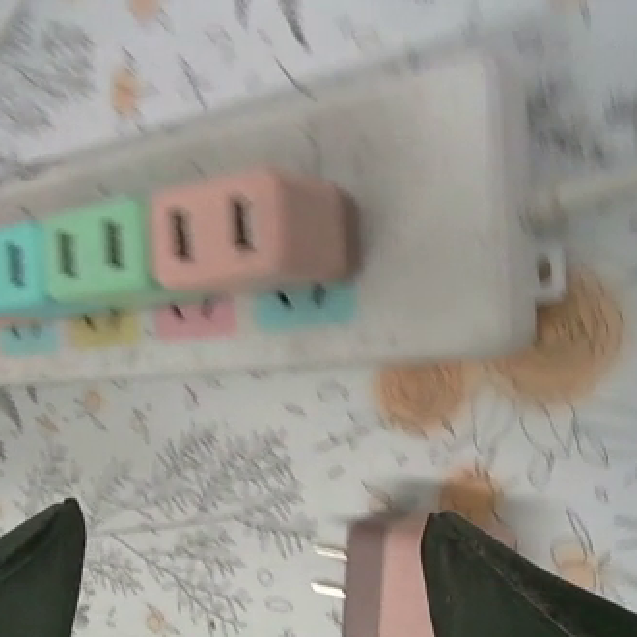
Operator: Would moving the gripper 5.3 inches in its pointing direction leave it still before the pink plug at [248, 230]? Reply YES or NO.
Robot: NO.
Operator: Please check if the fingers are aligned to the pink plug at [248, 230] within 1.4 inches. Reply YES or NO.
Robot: YES.
